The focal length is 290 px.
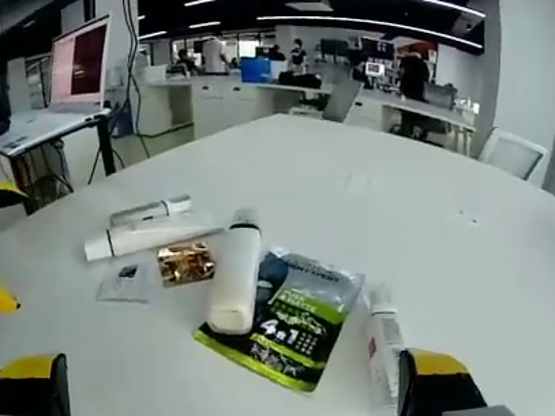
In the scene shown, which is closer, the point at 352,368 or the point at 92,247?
the point at 352,368

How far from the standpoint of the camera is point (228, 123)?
109.91 inches

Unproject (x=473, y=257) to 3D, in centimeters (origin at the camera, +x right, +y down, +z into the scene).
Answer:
(30.6, 6.7, 36.4)

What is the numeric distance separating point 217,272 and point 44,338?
19.5 cm

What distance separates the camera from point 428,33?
441.1 centimetres

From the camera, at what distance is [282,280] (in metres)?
0.301

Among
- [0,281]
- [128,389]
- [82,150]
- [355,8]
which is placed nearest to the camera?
[128,389]

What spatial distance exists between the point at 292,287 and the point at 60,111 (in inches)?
30.11

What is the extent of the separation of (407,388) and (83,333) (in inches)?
10.66

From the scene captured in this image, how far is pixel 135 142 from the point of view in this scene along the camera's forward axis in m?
3.296

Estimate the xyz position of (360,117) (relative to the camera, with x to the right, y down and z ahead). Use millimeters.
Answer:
(682, -722, 2183)

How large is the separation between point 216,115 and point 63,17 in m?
3.586

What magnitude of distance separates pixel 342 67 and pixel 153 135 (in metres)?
3.639

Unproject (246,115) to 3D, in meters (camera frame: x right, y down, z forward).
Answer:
(-0.282, -0.898, 2.676)

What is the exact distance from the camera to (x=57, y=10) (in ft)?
9.759

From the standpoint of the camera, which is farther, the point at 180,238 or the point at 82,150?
the point at 82,150

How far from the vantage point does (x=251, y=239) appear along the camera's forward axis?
0.306 metres

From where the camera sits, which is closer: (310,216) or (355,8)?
(310,216)

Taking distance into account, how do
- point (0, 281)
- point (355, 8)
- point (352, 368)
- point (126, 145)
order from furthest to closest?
point (355, 8), point (126, 145), point (0, 281), point (352, 368)

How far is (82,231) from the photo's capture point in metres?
0.359

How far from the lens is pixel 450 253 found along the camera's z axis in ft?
1.214

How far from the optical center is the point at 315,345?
0.230 metres

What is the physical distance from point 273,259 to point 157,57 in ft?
18.900
